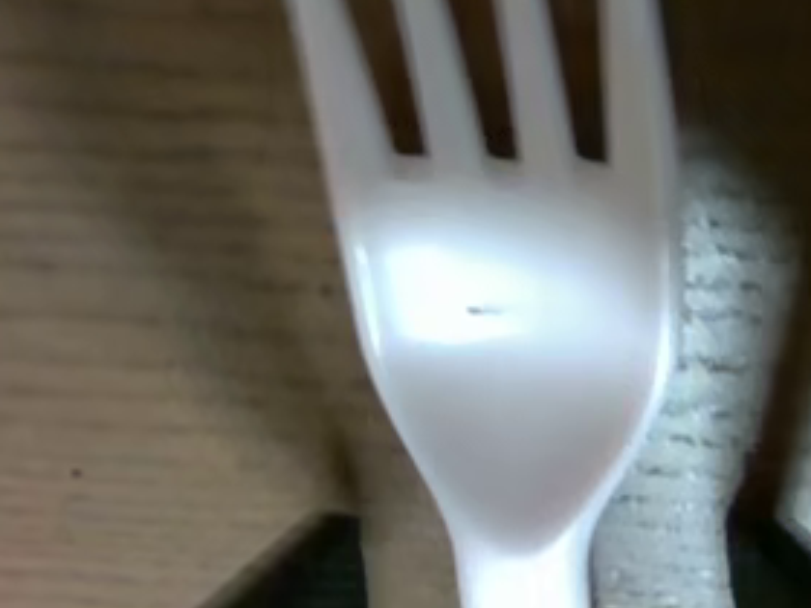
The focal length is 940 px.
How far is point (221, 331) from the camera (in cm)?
8.0
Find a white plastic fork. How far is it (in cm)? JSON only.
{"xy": [508, 253], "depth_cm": 6.8}
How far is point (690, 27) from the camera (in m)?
0.060
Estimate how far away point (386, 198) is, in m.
0.067
